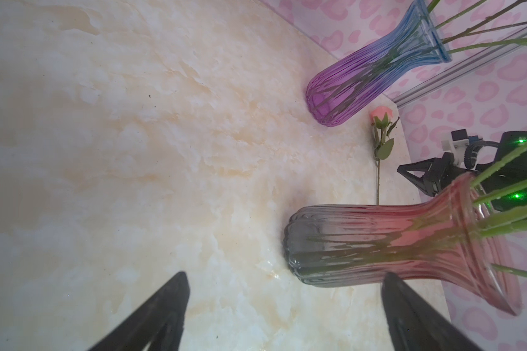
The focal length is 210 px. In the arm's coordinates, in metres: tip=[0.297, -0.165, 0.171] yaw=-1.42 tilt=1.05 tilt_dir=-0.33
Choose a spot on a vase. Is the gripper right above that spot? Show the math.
Vase: at (346, 86)
Where the gripper would land: (179, 273)
Gap right in the picture ≈ 0.204 m
Gap up in the picture ≈ 0.275 m
Picture right, in the arm's axes = (cos(yaw), sin(yaw)) = (cos(-1.42), sin(-1.42)) = (0.150, -0.989)
Picture up, in the arm's axes = (-sin(yaw), cos(yaw)) = (0.989, 0.150)
Move = gap right * picture right + gap up * picture up = 0.204 * (0.150, -0.989) + 0.275 * (0.989, 0.150) = (0.303, -0.161) m
New position = tip + move = (0.297, -0.165) + (0.303, -0.161) = (0.600, -0.326) m
Distance to move = sqrt(0.303^2 + (-0.161)^2) = 0.343 m
Lined up (within 0.02 m)? 0.343 >= 0.02, so no
